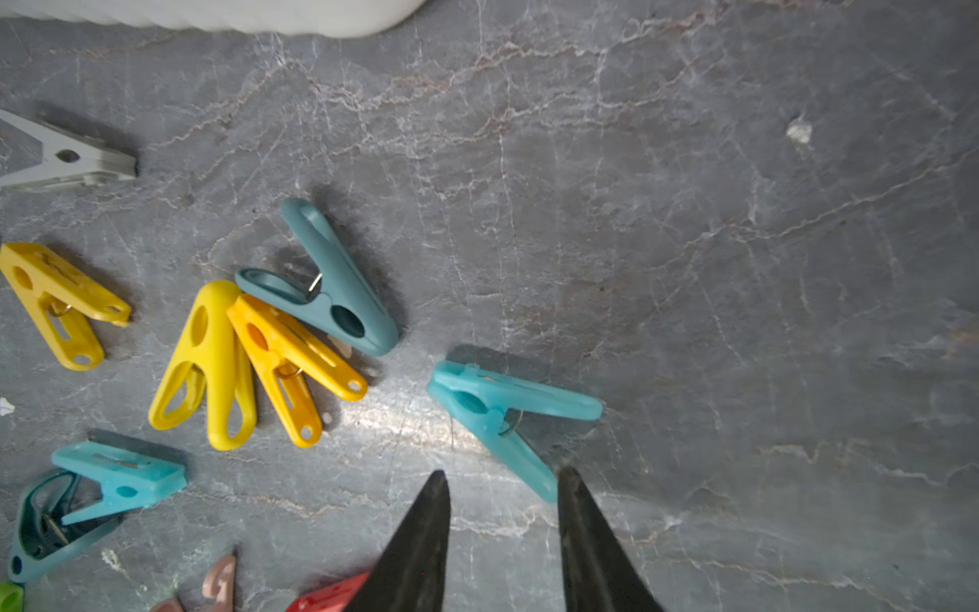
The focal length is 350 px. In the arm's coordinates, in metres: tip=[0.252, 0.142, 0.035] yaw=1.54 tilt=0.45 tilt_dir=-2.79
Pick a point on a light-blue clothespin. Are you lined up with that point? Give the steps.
Light-blue clothespin: pixel (492, 408)
Spot straight below the gripper: (507, 461)
Error right in the picture ≈ -0.004 m
Error up in the picture ≈ 0.016 m
Picture right, in the arm's axes = (cos(yaw), sin(yaw)) = (cos(1.54), sin(1.54)) = (0.031, 1.000)
Picture up, in the arm's axes = (-sin(yaw), cos(yaw)) = (-1.000, 0.031)
Move = error right × picture right + error up × picture up = -0.004 × (0.031, 1.000) + 0.016 × (-1.000, 0.031) = (-0.016, -0.004) m
New position = tip + move = (0.252, 0.142) + (-0.016, -0.004) = (0.236, 0.138) m
Length of the move = √((-0.016)² + (-0.004)²) = 0.016 m
Lined up (within 0.02 m)? 0.016 < 0.02, so yes
